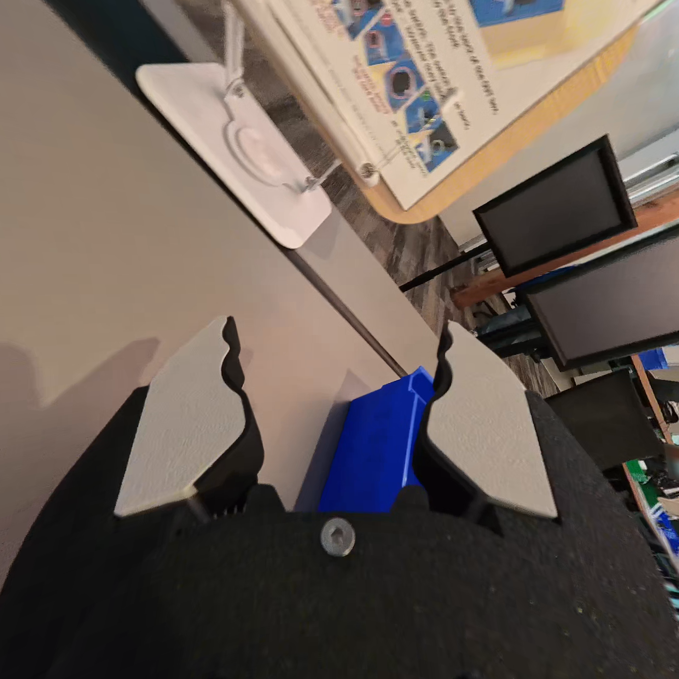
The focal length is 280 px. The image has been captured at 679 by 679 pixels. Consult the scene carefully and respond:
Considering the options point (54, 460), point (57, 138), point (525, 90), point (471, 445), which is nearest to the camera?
point (471, 445)

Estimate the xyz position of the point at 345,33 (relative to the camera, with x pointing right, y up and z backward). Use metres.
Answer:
(0.005, 0.232, -0.215)

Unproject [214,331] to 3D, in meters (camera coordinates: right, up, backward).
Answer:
(-0.048, 0.003, -0.109)

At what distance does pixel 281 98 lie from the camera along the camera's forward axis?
1919mm

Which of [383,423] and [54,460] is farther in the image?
[383,423]

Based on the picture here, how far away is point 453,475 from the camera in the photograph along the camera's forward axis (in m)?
0.064

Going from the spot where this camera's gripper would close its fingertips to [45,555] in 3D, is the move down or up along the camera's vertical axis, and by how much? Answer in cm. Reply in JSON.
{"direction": "down", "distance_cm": 4.7}

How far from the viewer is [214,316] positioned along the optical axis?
0.839 feet

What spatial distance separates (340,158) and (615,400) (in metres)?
1.119

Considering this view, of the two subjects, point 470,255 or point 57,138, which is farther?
point 470,255

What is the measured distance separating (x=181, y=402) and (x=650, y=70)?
437.7 centimetres

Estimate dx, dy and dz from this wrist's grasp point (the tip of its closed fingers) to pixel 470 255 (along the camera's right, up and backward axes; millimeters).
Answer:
(442, 273, -814)

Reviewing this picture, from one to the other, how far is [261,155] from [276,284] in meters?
0.175

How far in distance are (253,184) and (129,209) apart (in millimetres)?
153

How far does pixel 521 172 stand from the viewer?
3.217 m

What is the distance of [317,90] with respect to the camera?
222 millimetres

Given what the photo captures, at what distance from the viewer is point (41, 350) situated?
16.9 cm

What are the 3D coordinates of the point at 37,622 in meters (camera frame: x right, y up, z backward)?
(-0.045, -0.042, -0.042)

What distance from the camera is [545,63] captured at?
0.225m

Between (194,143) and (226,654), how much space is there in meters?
0.381

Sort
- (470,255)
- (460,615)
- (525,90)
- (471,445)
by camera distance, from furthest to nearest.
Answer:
1. (470,255)
2. (525,90)
3. (471,445)
4. (460,615)

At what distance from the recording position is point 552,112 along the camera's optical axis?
0.242 metres

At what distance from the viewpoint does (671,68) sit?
246.4 cm

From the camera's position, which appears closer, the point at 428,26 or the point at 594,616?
the point at 594,616

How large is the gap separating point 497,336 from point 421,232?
2.559 m

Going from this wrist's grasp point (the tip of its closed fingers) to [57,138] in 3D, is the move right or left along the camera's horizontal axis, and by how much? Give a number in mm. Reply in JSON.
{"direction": "left", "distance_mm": 209}

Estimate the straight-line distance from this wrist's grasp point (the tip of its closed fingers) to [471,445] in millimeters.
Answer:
88
